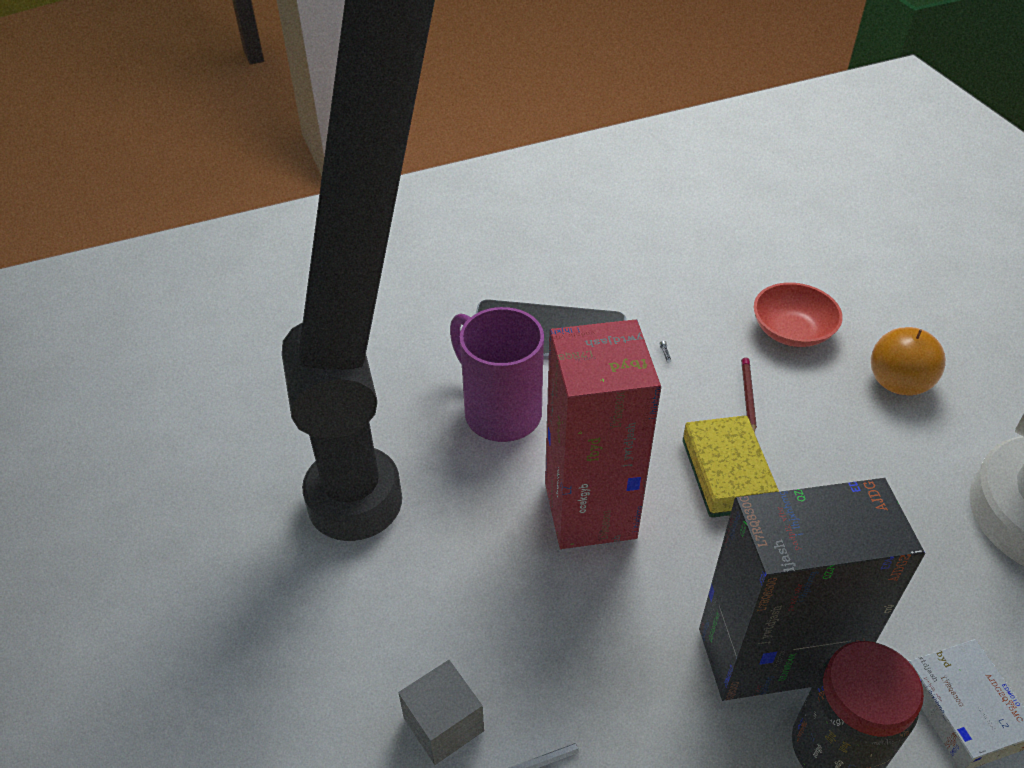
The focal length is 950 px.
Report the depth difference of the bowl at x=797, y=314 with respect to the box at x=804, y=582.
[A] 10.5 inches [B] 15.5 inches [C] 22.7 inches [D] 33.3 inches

B

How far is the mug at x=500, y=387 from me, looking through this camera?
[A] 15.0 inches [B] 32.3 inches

B

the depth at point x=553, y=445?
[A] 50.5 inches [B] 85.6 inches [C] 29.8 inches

C

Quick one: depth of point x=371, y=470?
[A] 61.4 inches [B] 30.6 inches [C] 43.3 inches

B

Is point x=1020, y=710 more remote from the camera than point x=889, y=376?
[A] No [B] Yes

A

